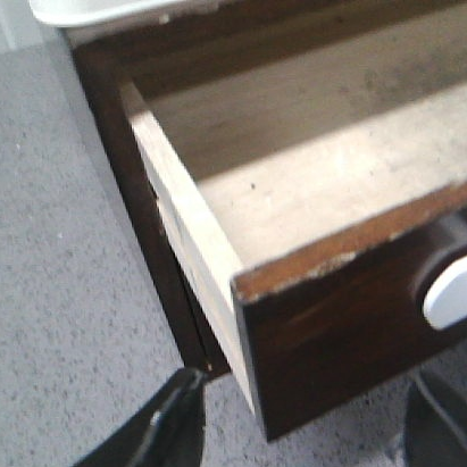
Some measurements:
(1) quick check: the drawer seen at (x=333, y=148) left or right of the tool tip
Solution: It's right for the drawer seen at (x=333, y=148).
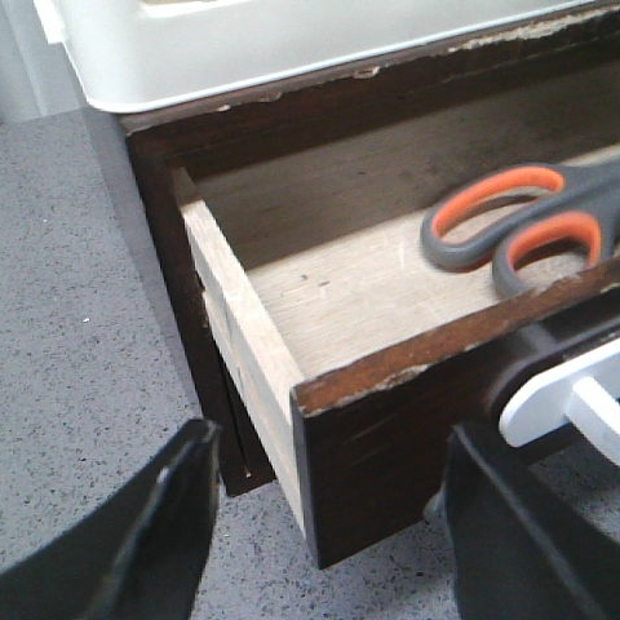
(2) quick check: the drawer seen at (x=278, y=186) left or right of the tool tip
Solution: It's left for the drawer seen at (x=278, y=186).
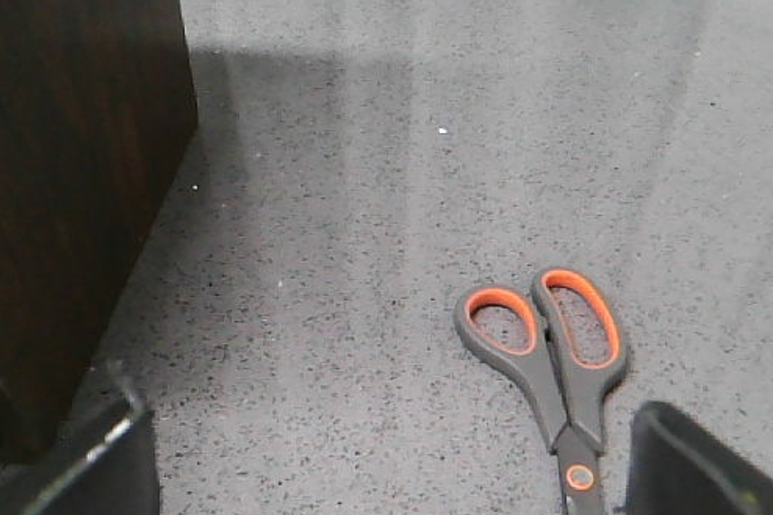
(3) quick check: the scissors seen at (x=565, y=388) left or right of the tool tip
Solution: It's right for the scissors seen at (x=565, y=388).
